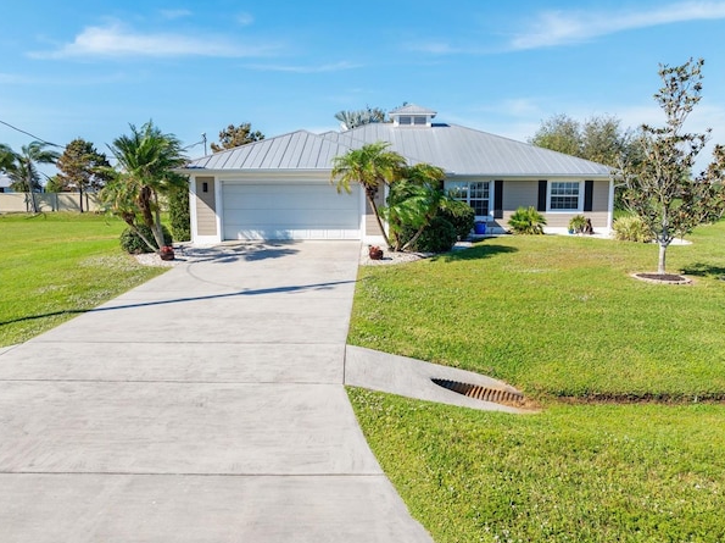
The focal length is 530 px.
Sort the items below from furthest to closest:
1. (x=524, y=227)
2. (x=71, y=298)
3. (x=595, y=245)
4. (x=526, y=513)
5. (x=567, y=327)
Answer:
(x=524, y=227), (x=595, y=245), (x=71, y=298), (x=567, y=327), (x=526, y=513)

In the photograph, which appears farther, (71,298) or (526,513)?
(71,298)

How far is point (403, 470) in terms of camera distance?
13.2 ft

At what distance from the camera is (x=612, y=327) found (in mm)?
7880

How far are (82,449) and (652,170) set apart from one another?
461 inches

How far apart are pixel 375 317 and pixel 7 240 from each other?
20167mm

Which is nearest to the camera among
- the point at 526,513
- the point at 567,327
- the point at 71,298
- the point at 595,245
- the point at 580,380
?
the point at 526,513

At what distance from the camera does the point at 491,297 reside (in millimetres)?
9708

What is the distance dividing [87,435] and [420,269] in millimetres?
9069

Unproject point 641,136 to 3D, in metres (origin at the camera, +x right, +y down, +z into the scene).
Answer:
(6.10, -2.95, 11.55)

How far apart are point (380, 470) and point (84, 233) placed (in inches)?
987

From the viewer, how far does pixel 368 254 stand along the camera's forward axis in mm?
14639

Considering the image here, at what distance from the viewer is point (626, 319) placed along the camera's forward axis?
828 centimetres

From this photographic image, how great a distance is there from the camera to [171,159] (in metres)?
13.9

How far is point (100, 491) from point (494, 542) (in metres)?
2.66

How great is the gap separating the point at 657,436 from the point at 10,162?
48094 millimetres

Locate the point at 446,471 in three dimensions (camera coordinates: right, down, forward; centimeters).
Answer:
(64, 151, 399)

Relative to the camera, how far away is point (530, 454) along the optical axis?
4.23 metres

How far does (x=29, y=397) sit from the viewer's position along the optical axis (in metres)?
5.30

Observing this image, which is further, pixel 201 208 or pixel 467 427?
pixel 201 208

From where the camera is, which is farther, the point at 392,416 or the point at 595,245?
the point at 595,245

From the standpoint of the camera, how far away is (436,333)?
7.72 metres

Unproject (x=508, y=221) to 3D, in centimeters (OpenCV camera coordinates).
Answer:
(534, -182, 1937)
